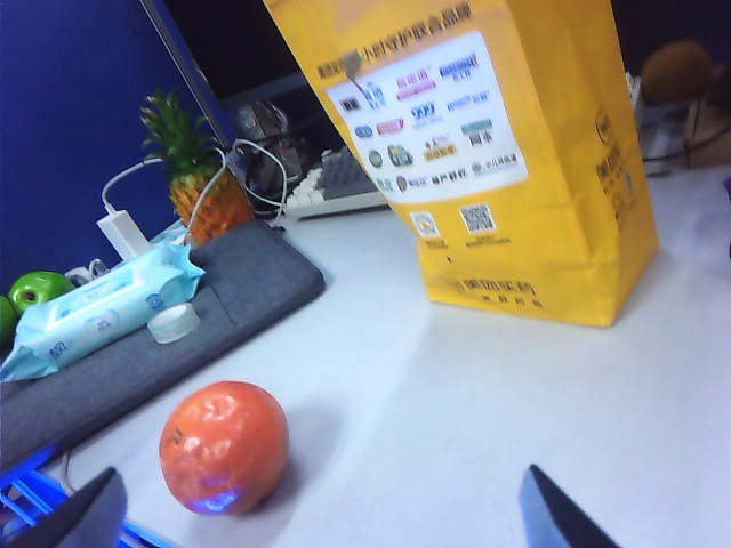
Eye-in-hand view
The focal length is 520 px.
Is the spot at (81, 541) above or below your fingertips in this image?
below
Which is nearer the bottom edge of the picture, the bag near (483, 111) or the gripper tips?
the gripper tips
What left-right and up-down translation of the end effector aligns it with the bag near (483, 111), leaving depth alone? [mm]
right: 65 millimetres, up: 8 millimetres
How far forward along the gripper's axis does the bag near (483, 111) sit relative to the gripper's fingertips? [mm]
229 millimetres
